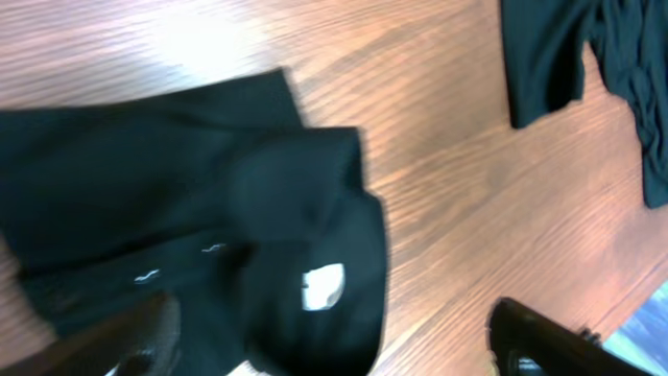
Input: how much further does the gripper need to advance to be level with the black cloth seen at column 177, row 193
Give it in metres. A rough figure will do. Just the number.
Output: 0.11
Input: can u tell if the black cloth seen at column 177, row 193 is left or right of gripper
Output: left
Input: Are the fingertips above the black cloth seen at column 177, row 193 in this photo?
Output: no
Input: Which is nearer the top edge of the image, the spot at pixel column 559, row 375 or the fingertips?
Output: the fingertips
